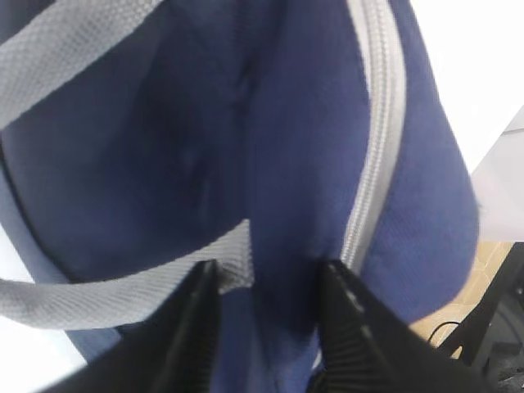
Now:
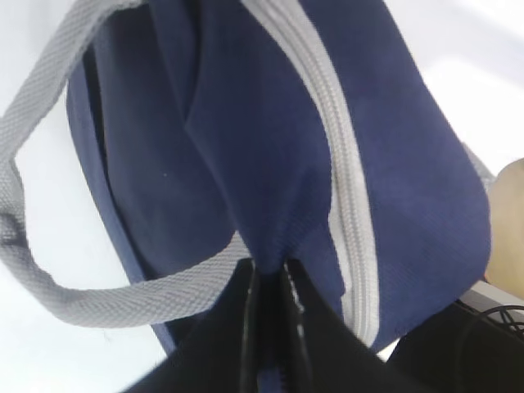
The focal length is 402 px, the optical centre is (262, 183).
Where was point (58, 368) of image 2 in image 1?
out of view
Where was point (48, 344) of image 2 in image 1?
out of view
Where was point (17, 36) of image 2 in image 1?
out of view
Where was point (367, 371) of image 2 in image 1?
on the gripper
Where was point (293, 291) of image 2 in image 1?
on the gripper
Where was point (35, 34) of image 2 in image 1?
out of view
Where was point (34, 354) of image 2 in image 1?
out of view
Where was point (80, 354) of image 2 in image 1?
out of view
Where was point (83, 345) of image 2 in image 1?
out of view
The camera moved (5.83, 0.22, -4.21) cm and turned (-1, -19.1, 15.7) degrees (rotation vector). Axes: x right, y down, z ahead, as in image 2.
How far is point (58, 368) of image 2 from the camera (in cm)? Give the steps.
Same point in image 1: out of view, so can't triangulate
Depth: about 32.3 cm
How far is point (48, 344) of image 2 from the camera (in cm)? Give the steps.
Same point in image 1: out of view, so can't triangulate
Depth: about 32.5 cm
